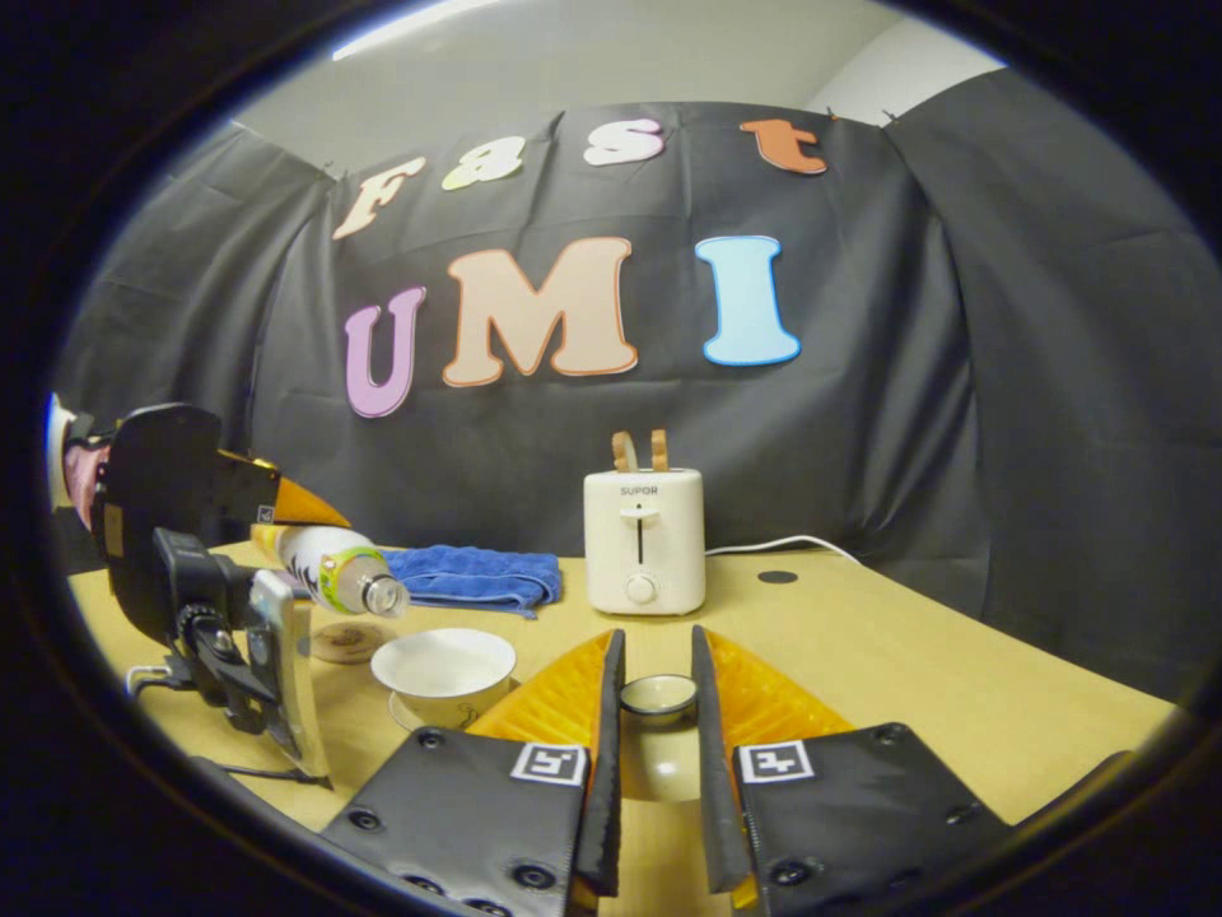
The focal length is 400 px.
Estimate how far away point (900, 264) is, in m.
0.66
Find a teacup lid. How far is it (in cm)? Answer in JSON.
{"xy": [660, 698], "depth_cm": 11.0}
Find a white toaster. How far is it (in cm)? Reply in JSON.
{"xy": [643, 540], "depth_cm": 42.6}
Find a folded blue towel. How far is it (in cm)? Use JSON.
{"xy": [476, 576], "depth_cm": 47.5}
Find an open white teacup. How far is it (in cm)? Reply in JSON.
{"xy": [446, 664], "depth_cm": 20.1}
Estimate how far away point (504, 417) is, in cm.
75.3
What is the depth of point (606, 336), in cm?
73.6
